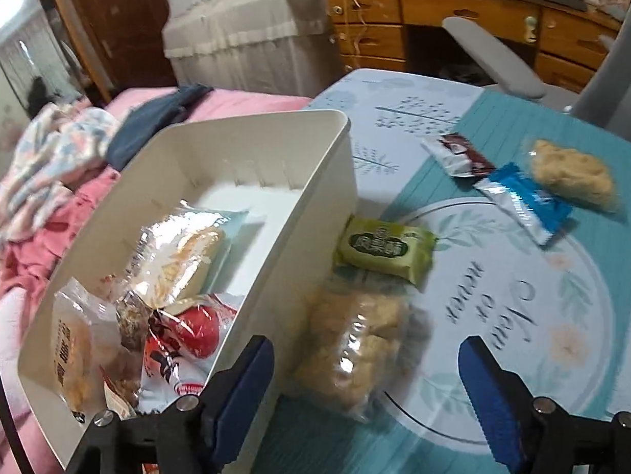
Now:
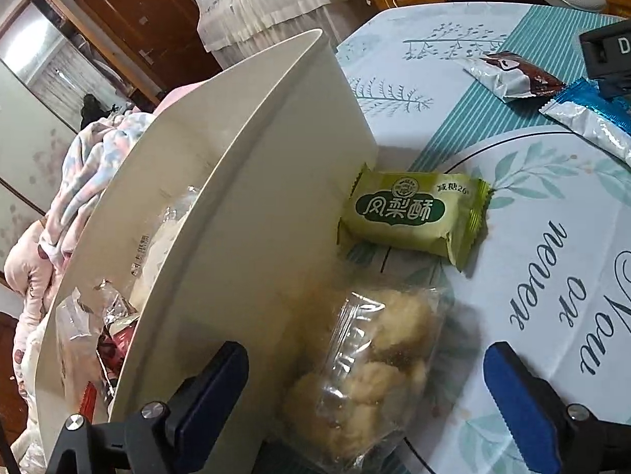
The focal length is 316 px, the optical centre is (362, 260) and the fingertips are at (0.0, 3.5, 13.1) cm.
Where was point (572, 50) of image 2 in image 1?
[507, 137]
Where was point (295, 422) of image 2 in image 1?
[307, 383]
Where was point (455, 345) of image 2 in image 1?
[414, 333]
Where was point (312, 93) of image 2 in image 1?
[338, 161]
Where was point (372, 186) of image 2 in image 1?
[360, 229]
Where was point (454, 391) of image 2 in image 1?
[414, 360]
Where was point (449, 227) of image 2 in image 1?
[410, 260]
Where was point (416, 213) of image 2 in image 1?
[390, 250]
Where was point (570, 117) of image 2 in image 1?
[494, 194]
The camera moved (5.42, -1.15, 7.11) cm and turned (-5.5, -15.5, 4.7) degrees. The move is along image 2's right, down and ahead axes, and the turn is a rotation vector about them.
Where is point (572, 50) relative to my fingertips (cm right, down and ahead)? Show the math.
Same point in image 1: (507, 137)
Lens distortion: too large to triangulate
Depth by eye ≈ 16.7 cm
Right of the camera ≈ 16.8 cm
Down from the camera ≈ -16.8 cm
Offset = (right, down, depth) - fingertips = (16.8, -16.8, 16.7) - (0.0, 3.5, 13.1) = (16.8, -20.3, 3.6) cm
Would closing now pinch that exact spot? no
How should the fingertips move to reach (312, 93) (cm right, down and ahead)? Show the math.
Same point in image 1: (338, 161)
Lens distortion: large, but it has little effect on this depth
With the camera's turn undone = (338, 161) rotated by (5.5, 15.5, -4.7) degrees = (415, 124)
Shift in x = 415 - 312 = 103 px
Pixels from centre = 415 - 362 = 53 px
Depth = (focal length × move right - pixels from centre × move ahead) / shift = (316 × 5.42 - 53 × 7.11) / 103 = (1712.72 - 376.83) / 103 = 1335.89 / 103 = 13.0 cm
Right of the camera ≈ -2.3 cm
Down from the camera ≈ -7.7 cm
Offset = (right, down, depth) - fingertips = (-2.3, -7.7, 13.0) - (0.0, 3.5, 13.1) = (-2.3, -11.2, -0.1) cm
Would closing now pinch that exact spot? no
